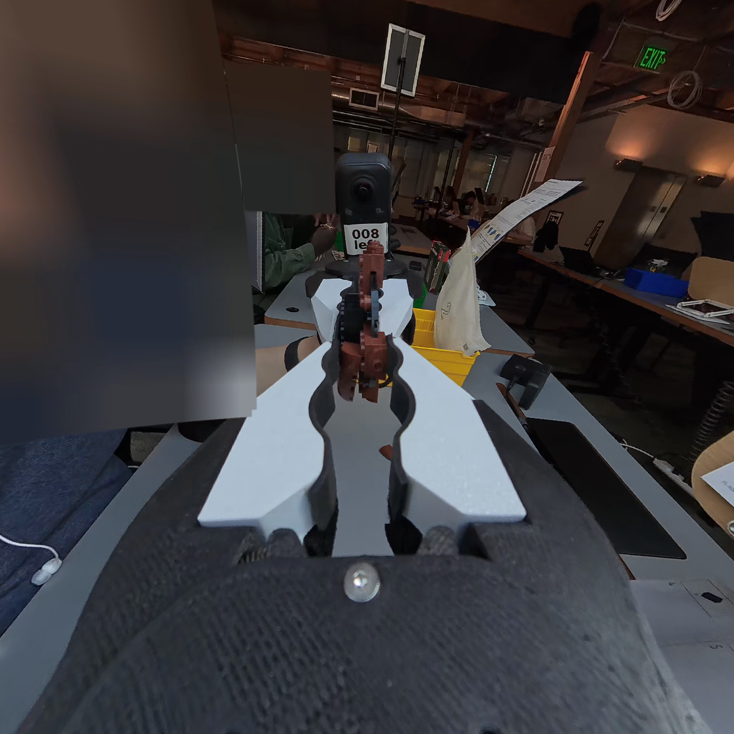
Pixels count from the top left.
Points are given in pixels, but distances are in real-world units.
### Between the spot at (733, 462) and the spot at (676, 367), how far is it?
3730 mm.

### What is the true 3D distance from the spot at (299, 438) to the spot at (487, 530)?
49 mm.

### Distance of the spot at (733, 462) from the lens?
284 mm.

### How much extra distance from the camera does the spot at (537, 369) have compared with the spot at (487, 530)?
590 mm.

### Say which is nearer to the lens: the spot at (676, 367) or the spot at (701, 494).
The spot at (701, 494).

